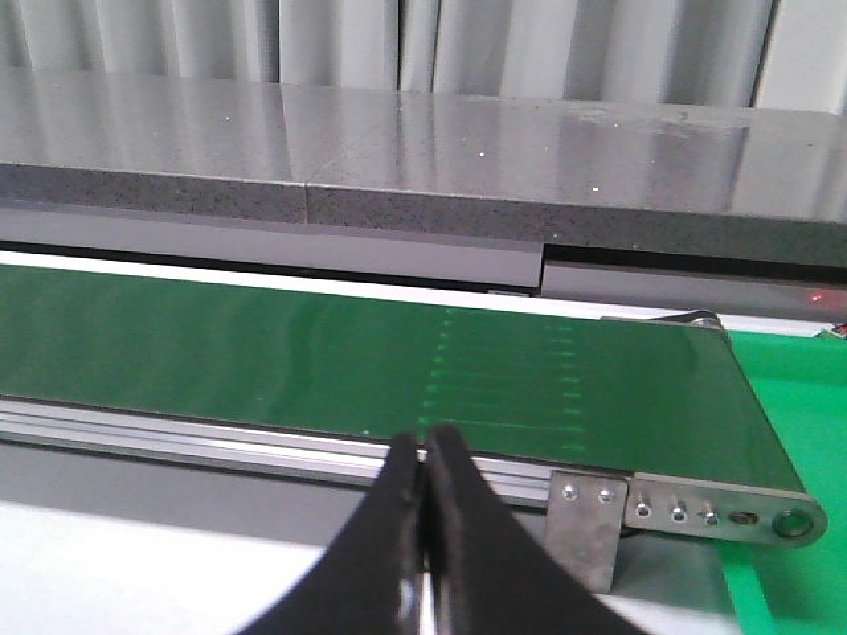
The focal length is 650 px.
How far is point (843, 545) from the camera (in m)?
0.343
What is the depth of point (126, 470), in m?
0.387
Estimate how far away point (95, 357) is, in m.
0.365
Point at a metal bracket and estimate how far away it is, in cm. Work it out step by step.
Pixel: (586, 502)
Endpoints: (546, 526), (618, 535)
Size in pixels = sqrt((618 - 546)**2 + (535 - 526)**2) = 73 px
Actual size ~ 3.2 cm
Depth = focal length * actual size / size in pixels = 650 * 3.2 / 73 = 28.5 cm
